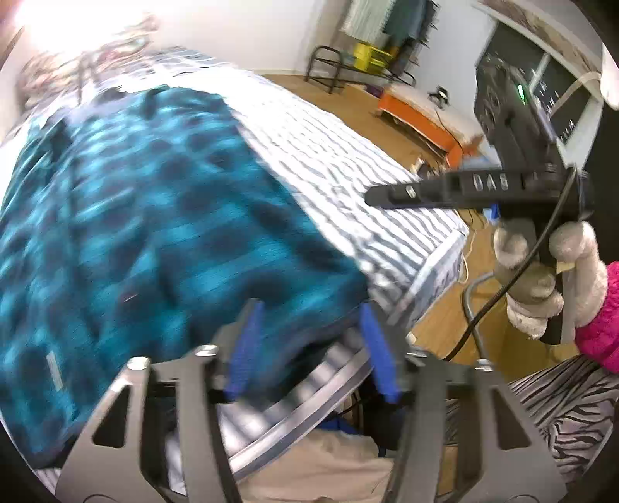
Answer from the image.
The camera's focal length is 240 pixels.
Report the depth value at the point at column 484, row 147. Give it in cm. 222.6 centimetres.
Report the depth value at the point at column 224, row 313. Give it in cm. 16.2 centimetres.
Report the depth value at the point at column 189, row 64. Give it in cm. 62.5 centimetres.
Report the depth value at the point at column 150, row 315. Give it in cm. 14.1 centimetres.
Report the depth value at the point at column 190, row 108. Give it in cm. 30.5 centimetres.
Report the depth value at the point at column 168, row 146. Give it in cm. 23.5 centimetres.
